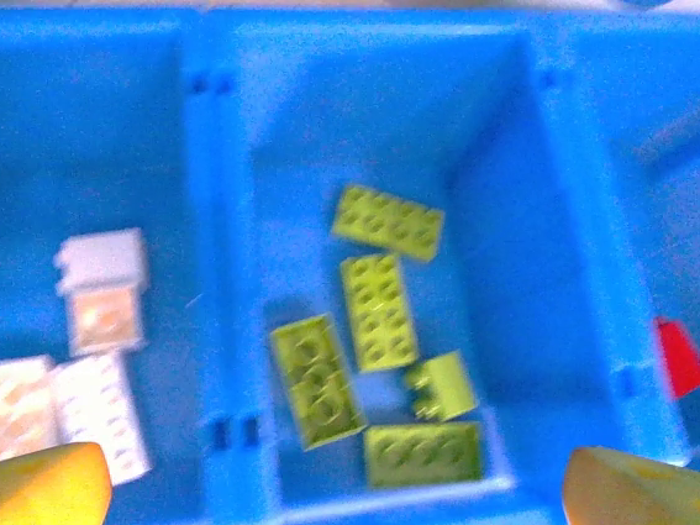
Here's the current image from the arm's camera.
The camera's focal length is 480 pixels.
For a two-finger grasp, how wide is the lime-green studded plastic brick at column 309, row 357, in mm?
About 32 millimetres across.
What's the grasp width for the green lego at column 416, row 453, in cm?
3.2 centimetres wide.
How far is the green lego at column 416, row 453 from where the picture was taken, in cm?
26.3 centimetres.
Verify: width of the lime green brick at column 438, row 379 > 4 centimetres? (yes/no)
no
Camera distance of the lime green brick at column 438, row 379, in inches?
That's 10.0 inches.
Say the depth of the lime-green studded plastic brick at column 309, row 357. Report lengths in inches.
Looks like 10.1 inches.
